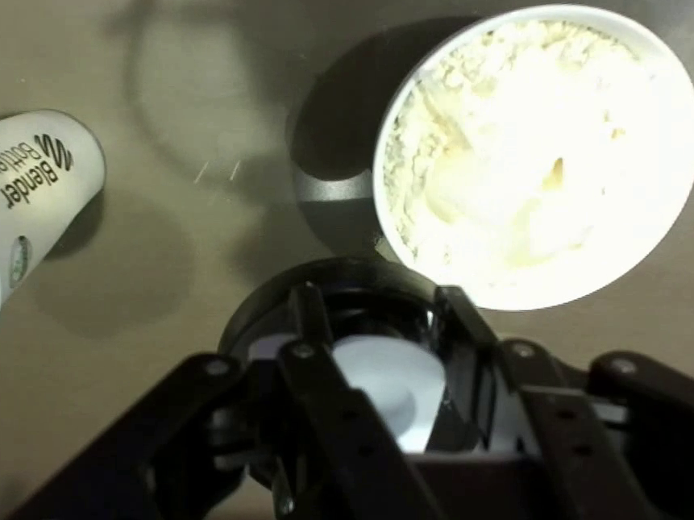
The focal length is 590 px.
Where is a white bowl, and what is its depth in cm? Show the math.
Position in the image: (646, 200)
Endpoints: (405, 79), (670, 226)
Size in the image = √((670 - 405)² + (226 - 79)²) = 303 px
Actual size ≈ 16.6 cm
Distance = focal length · actual size / size in the image = 590 · 16.6 / 303 = 32.3 cm
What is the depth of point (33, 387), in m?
0.486
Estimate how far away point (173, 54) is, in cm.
36.5
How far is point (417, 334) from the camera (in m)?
0.174
